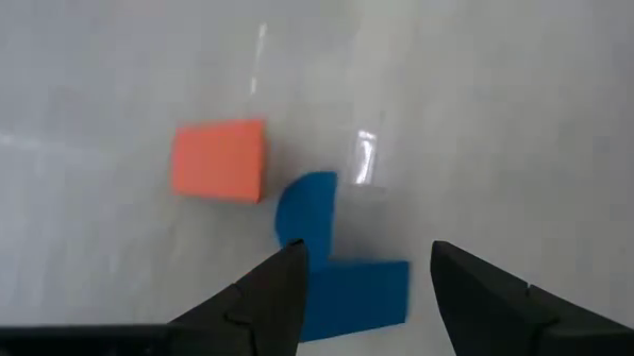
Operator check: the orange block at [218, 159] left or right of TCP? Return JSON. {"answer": "left"}
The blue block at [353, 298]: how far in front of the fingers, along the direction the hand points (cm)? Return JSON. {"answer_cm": 2.7}
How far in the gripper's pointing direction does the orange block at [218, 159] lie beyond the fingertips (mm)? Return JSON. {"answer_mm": 27}
